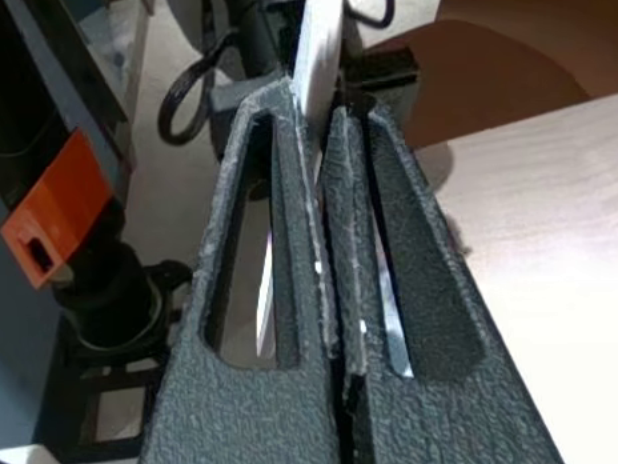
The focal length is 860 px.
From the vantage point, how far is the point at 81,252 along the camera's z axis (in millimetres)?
761

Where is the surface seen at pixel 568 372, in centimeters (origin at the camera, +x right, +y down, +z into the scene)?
(13.1, 7.1, 46.6)

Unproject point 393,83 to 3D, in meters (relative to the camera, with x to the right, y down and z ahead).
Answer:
(0.050, -0.092, 0.531)

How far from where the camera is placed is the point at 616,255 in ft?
1.649

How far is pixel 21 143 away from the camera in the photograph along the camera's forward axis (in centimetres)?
68.2

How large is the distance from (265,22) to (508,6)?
0.631 metres

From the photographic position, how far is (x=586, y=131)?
56.7cm

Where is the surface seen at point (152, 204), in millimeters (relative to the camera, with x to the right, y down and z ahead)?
(-322, -57, 1732)

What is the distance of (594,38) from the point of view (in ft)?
3.184

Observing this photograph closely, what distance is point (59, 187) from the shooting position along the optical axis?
70.9 cm

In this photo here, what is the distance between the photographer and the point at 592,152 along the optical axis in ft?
1.826

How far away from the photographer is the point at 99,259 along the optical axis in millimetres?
776

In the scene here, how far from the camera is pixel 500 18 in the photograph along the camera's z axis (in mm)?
1063
